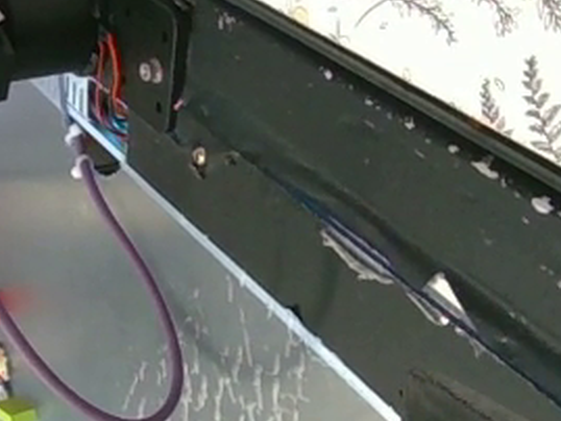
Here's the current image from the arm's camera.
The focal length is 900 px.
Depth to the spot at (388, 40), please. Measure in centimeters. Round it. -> 36cm
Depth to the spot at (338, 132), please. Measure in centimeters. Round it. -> 39cm
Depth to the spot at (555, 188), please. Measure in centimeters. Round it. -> 32cm
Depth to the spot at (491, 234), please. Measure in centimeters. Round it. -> 34cm
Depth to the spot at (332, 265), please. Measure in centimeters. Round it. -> 41cm
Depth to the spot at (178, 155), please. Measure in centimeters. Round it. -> 50cm
